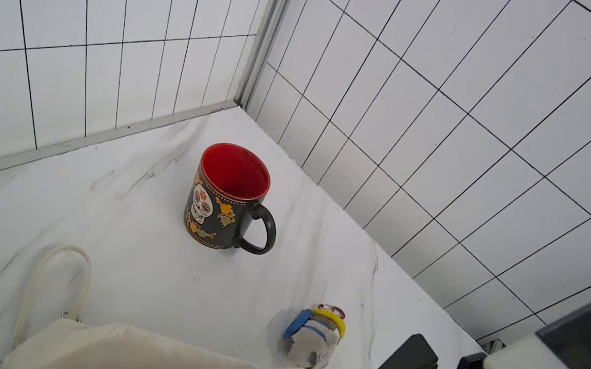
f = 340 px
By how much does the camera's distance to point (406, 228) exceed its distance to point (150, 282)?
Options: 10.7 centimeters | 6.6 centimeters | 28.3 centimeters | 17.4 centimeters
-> 28.3 centimeters
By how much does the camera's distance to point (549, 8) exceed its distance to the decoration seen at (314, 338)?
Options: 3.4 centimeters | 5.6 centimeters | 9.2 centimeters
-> 9.2 centimeters
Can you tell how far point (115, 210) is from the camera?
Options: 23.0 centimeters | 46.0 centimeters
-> 46.0 centimeters
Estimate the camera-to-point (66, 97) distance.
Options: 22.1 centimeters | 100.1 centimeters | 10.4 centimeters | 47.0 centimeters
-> 47.0 centimeters
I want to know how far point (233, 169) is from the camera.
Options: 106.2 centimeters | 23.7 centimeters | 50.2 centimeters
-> 50.2 centimeters
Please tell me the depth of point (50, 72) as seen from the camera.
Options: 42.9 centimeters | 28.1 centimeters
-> 42.9 centimeters
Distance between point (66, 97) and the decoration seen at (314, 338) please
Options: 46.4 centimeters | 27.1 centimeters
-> 46.4 centimeters
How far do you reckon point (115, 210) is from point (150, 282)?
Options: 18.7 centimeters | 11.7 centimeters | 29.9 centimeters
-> 11.7 centimeters
